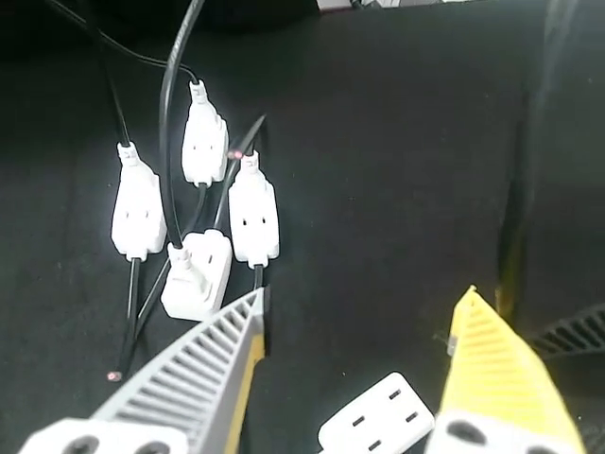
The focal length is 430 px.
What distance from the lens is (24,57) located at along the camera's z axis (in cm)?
38.6

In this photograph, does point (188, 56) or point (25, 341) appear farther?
point (188, 56)

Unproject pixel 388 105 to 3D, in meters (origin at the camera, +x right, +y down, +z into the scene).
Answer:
(0.080, -0.097, 0.359)

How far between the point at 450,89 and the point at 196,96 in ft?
0.713

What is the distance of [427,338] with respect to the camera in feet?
0.800

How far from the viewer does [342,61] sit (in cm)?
39.1

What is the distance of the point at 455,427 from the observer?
78mm

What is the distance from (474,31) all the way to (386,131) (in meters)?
0.176

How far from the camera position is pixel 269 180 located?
309 millimetres

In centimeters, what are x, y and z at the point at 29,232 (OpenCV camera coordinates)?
(-17.0, 0.7, 28.0)

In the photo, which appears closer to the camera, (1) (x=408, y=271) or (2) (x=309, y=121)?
(1) (x=408, y=271)

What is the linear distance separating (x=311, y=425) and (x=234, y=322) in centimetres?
13.5

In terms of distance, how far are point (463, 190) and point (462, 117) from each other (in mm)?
78

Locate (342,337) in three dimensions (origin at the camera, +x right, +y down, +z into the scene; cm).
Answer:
(2.8, 6.5, 24.3)

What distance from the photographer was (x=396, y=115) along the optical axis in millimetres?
351

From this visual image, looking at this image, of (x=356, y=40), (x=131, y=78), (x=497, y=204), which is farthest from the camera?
(x=356, y=40)

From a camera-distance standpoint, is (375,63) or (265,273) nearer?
(265,273)

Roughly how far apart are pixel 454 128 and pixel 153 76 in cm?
25.7

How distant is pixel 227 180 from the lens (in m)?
0.306

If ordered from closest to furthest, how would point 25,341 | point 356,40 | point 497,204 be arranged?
point 25,341 → point 497,204 → point 356,40

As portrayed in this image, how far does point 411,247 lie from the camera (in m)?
0.279

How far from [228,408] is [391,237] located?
21.2 cm

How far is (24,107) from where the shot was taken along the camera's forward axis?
0.348 meters
